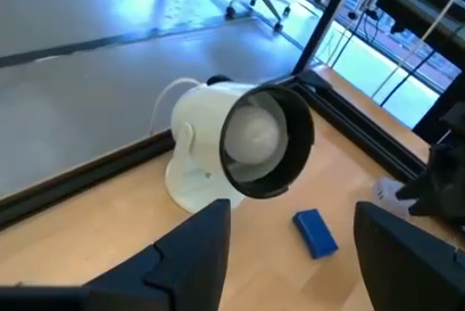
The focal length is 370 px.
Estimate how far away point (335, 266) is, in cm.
46.5
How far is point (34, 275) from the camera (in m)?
0.33
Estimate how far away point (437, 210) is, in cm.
41.0
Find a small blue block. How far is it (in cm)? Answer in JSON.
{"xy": [310, 223], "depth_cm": 47.6}
